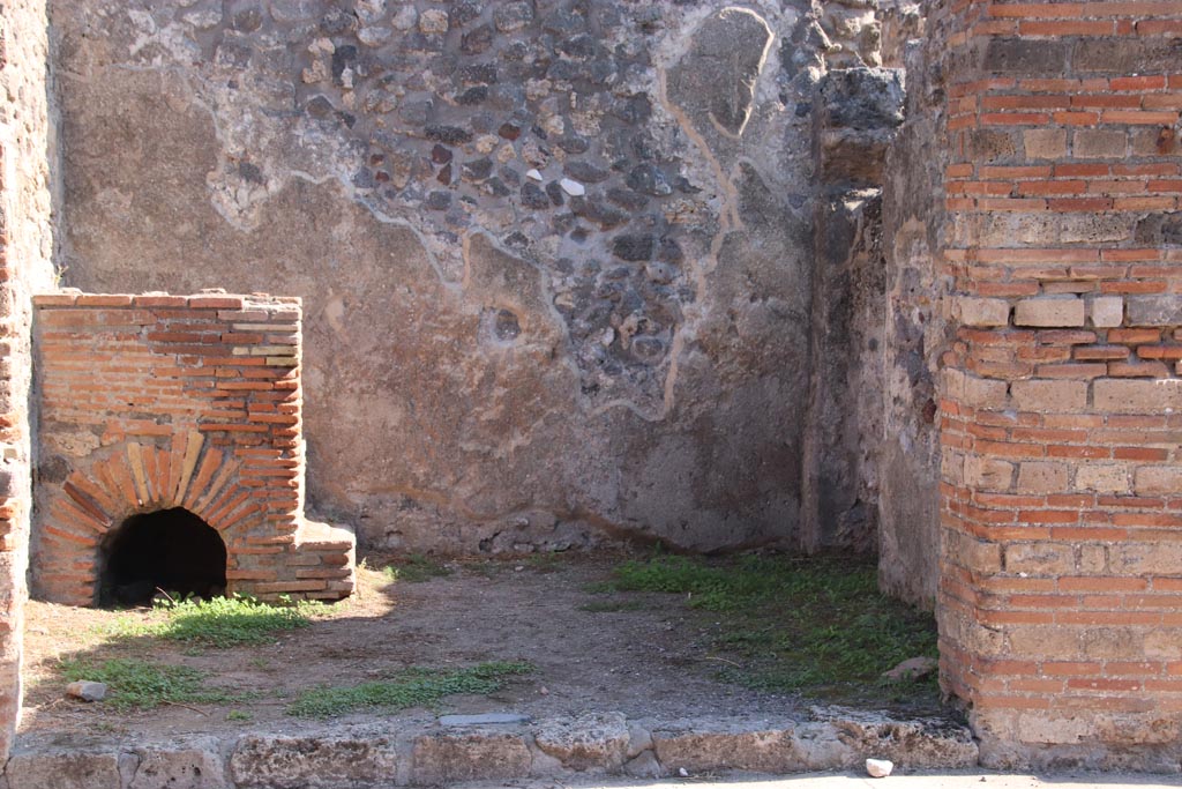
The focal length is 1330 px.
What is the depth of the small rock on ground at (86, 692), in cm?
466.4
